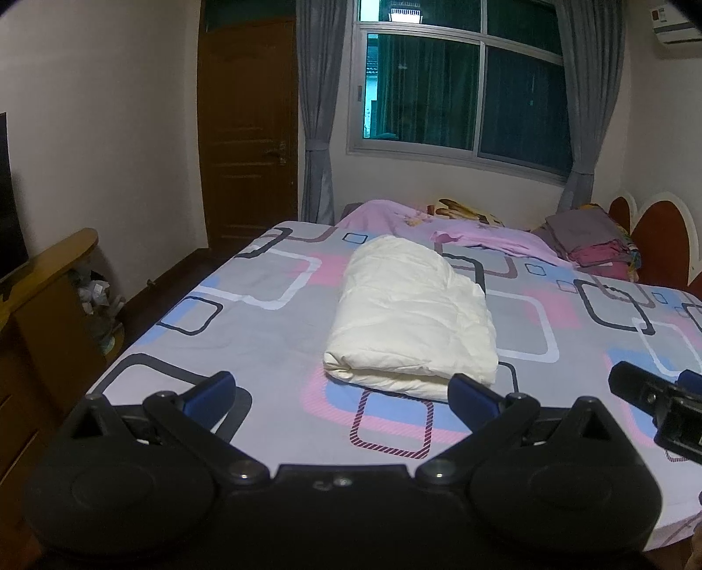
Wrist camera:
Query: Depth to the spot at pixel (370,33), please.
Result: 1.71 m.
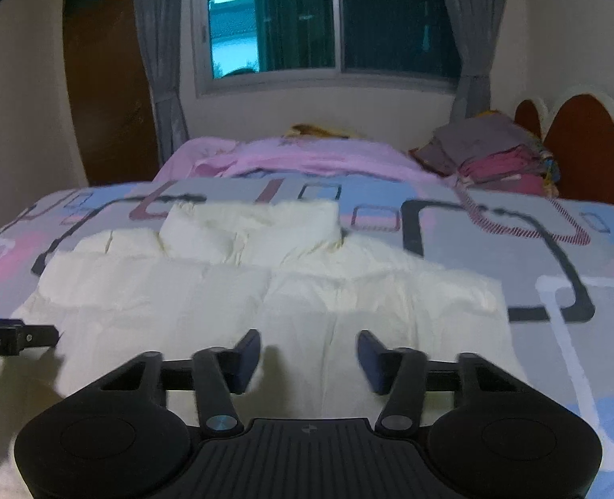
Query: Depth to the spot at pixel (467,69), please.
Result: 1.34 m.
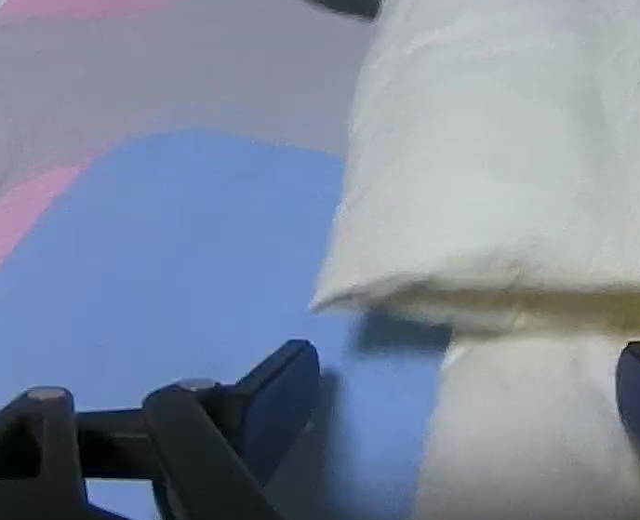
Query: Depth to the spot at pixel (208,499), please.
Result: 0.08 m.
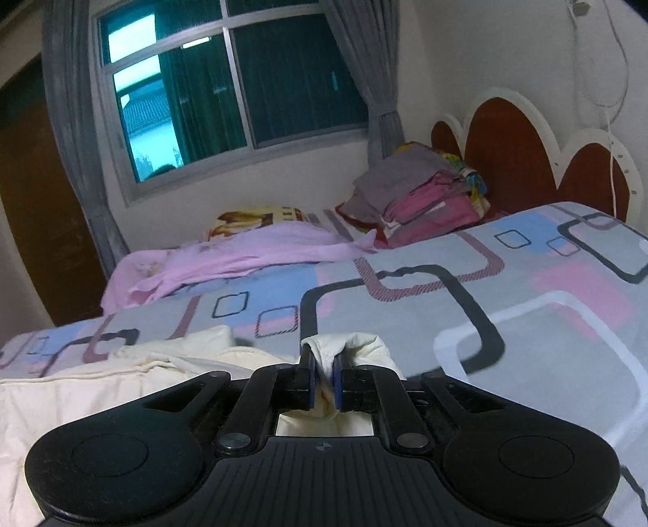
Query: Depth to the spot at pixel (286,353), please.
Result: 0.39 m.
